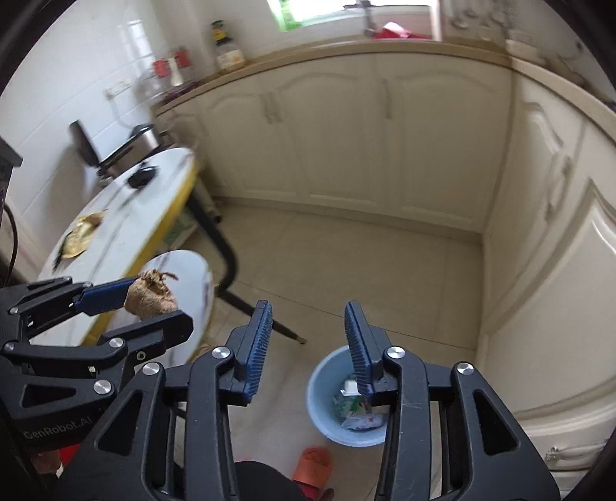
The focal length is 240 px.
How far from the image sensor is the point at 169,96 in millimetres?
1017

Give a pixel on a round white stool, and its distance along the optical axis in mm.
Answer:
[192, 285], 461 mm

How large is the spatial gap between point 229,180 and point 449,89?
115.4 cm

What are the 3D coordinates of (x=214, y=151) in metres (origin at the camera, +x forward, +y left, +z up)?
(1.112, 0.478, 0.512)

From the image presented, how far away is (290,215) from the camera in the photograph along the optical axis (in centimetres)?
125.4

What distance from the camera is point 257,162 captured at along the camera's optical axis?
41.88 inches

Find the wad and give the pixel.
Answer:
(152, 295)

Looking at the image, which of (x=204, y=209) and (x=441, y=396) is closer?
(x=441, y=396)

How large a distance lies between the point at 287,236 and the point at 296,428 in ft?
2.787

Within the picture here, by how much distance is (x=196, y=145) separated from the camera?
3.560 feet

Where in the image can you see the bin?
(327, 420)

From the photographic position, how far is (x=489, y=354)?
43.6 cm

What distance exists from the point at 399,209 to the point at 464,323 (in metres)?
0.521

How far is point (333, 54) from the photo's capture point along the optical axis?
540 mm

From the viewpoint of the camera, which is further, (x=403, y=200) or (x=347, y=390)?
(x=403, y=200)

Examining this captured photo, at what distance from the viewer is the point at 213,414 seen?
0.161 ft

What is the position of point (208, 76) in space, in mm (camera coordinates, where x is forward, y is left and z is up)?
(1111, 610, 1078)

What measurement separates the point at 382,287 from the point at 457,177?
496mm

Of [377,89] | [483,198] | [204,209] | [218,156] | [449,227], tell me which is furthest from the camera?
[218,156]

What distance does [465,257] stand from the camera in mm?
824
